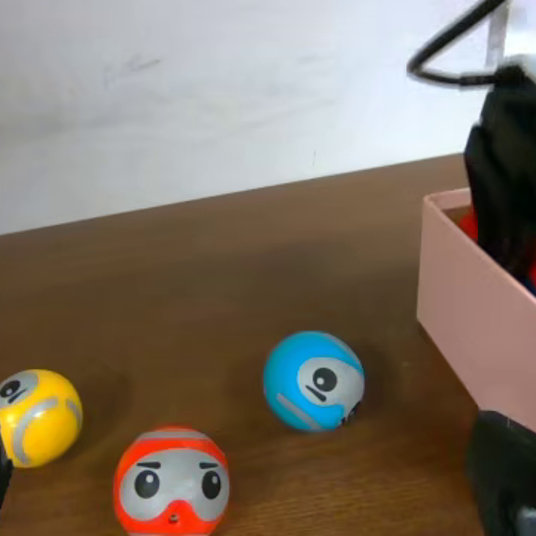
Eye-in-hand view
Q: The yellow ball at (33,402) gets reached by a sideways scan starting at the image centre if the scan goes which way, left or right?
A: Left.
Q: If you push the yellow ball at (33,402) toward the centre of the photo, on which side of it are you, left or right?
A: Left.
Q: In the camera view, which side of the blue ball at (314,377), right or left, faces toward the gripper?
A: Left.
